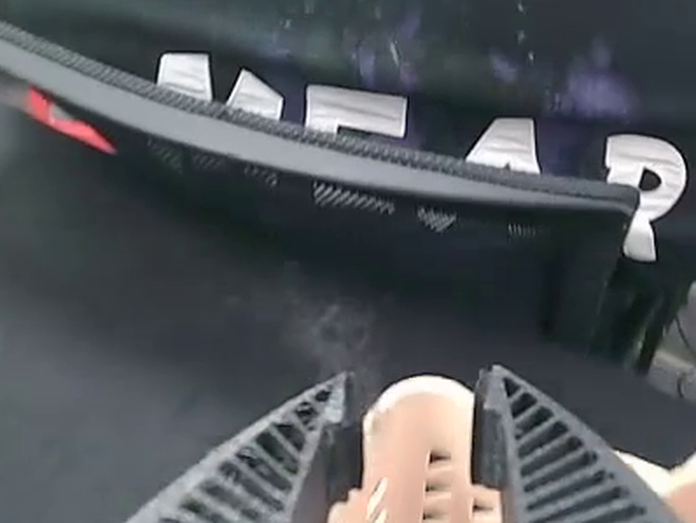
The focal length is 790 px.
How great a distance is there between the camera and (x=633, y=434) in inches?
14.96

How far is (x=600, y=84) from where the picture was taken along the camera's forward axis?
0.395m

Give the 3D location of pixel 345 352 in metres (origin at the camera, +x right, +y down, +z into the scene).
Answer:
(-0.001, 0.049, 0.425)

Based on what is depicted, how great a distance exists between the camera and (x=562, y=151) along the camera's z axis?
0.416 meters

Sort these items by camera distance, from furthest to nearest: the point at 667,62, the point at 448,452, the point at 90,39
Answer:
the point at 90,39 > the point at 667,62 > the point at 448,452

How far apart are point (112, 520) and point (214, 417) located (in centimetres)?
6.6

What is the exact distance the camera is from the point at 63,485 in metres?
0.371

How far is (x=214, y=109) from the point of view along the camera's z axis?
0.419 meters

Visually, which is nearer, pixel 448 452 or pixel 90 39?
pixel 448 452

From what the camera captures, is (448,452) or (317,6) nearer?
(448,452)

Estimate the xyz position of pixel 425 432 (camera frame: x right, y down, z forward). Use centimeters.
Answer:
(2.3, 5.0, 23.2)

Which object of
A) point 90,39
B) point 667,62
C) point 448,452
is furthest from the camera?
point 90,39

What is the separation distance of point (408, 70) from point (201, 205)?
176 mm

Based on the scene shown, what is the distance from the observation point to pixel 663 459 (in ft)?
1.214

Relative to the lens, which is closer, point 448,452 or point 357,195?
point 448,452

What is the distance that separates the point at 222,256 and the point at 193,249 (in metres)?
0.019

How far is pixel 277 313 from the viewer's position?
44.8cm

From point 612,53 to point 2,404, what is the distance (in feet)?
1.150

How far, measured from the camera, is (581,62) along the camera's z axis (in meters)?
0.393

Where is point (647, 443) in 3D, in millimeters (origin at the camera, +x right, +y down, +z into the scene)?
(145, 88, 376)

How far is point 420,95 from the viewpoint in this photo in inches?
16.36

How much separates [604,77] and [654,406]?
0.553 ft

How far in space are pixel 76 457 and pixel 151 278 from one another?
12.0 centimetres
